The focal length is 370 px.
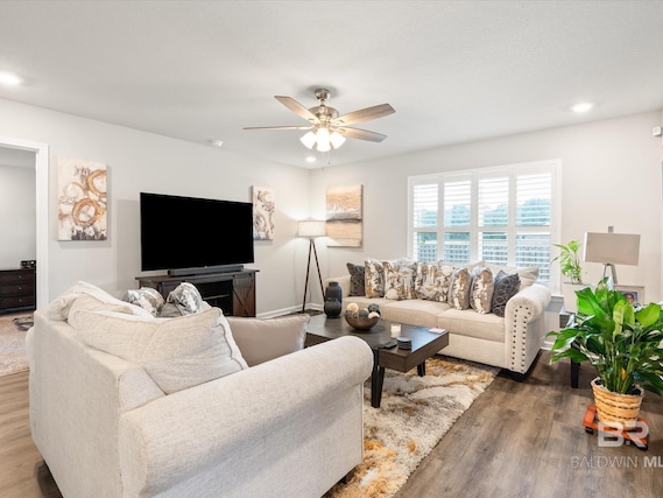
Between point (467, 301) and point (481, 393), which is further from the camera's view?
point (467, 301)

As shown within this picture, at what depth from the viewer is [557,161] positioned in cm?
397

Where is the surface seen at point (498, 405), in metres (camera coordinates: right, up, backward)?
(1.23, -1.15, -2.67)

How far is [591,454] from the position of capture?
206cm

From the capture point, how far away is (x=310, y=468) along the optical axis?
1.55 m

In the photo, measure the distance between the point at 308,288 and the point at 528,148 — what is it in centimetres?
395

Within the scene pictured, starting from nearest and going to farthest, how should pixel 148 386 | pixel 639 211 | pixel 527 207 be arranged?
pixel 148 386 → pixel 639 211 → pixel 527 207

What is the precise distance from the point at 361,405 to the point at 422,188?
3.85 m

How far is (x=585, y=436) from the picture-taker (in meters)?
2.23

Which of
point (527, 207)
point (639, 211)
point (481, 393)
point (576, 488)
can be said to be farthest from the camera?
point (527, 207)

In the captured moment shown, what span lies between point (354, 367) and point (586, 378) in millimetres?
2648

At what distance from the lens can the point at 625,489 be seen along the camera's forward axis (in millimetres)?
1779

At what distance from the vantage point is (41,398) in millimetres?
1870

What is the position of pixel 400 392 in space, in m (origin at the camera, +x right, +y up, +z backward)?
(0.54, -1.12, -2.86)

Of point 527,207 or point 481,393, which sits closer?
point 481,393

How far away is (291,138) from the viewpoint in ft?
14.7

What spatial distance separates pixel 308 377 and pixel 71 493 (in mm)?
1096

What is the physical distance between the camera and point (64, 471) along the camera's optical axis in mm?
1593

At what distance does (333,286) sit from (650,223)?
3.14m

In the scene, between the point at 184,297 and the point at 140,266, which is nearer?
the point at 184,297

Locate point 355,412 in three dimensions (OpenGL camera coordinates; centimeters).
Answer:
(12, -79, -178)

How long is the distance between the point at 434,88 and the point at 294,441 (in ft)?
9.04

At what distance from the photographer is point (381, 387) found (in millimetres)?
2637
